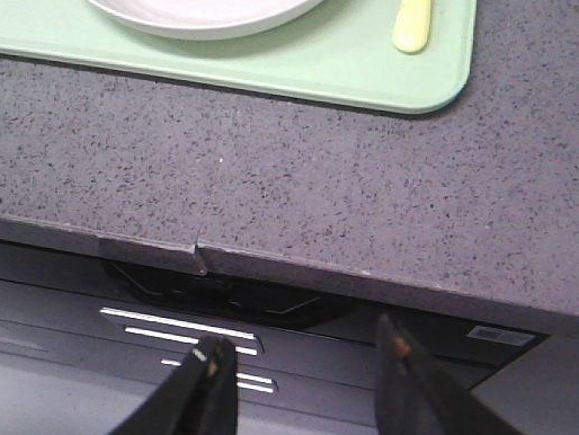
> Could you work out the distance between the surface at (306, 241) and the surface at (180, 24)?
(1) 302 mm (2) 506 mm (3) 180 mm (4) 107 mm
3
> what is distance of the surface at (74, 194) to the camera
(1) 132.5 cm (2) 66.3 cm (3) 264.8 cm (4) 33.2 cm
4
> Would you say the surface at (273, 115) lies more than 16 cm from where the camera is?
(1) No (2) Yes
2
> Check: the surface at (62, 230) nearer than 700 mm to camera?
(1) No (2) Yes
2
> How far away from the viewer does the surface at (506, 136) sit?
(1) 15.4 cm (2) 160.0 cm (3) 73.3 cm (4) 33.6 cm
4
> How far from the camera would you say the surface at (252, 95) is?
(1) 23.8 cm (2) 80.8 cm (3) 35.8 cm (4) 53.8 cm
3
